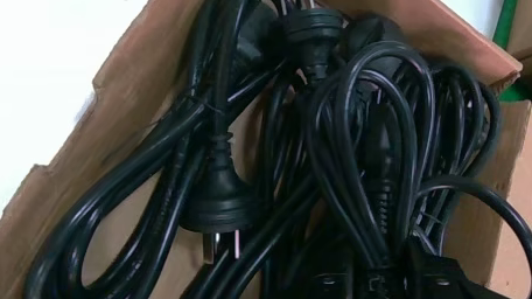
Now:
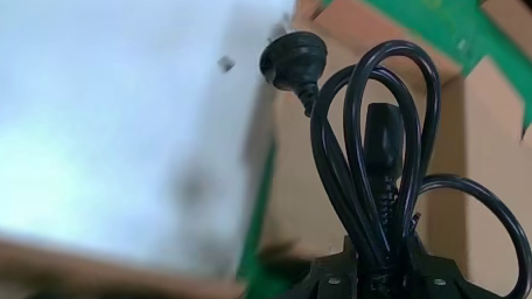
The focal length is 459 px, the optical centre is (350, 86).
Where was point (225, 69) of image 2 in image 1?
out of view
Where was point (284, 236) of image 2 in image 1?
out of view
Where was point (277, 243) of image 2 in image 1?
out of view
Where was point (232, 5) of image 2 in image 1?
out of view
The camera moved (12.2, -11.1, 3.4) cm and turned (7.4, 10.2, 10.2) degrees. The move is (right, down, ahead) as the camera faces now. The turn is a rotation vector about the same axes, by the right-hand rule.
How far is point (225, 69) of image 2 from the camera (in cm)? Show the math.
Same point in image 1: out of view, so can't triangulate
Depth ≈ 39.7 cm
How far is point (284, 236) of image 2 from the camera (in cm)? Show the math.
Same point in image 1: out of view, so can't triangulate
Depth ≈ 30.4 cm
